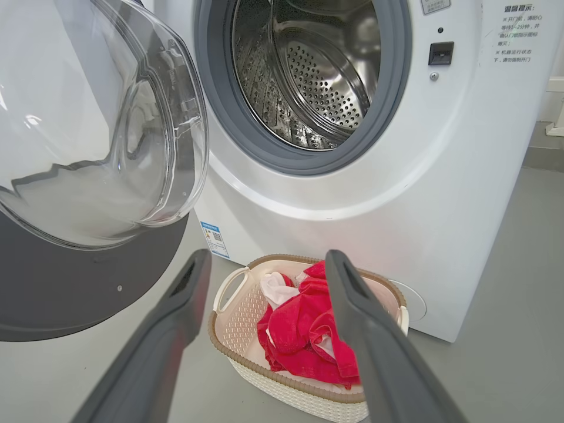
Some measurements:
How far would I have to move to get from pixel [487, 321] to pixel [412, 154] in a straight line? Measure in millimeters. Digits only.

371

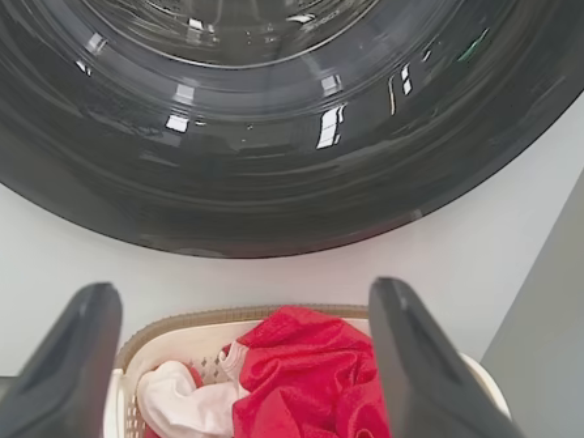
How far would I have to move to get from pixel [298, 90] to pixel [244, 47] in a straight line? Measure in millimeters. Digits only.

52

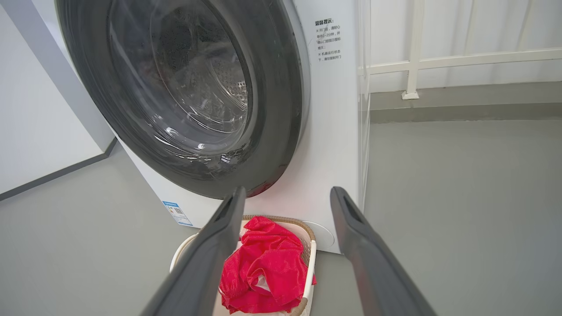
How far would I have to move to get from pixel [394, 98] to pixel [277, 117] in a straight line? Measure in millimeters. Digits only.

917

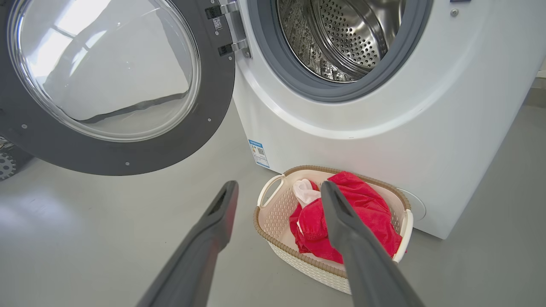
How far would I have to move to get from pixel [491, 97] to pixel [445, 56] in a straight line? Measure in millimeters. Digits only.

78

